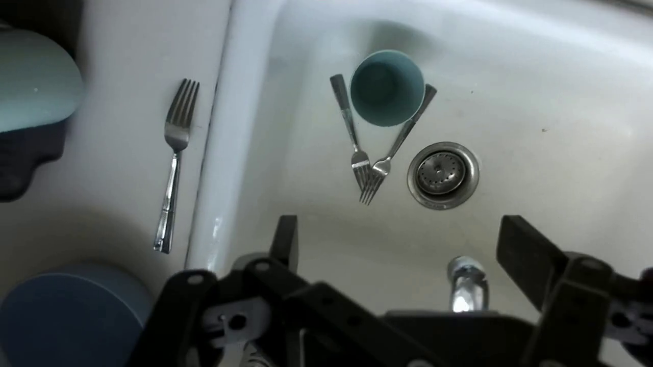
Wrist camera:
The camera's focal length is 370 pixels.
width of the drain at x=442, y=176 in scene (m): 0.12
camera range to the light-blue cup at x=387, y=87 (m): 0.54
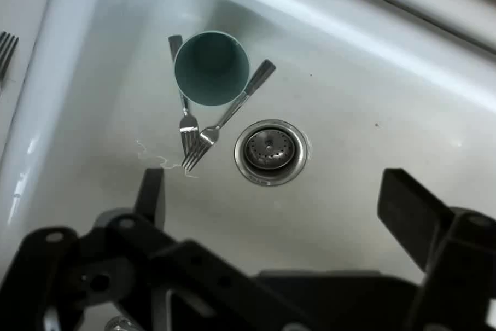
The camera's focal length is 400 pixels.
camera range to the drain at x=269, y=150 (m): 0.65
